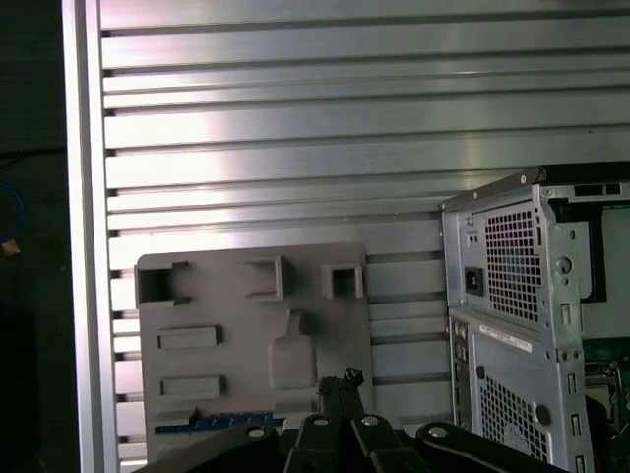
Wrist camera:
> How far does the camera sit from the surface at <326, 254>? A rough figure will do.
37 cm
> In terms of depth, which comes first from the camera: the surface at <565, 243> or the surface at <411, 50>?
The surface at <565, 243>
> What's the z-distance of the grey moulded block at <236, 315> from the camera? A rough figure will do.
37 cm
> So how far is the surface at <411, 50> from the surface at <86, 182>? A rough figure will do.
35 cm
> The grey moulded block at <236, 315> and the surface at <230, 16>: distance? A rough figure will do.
29 cm
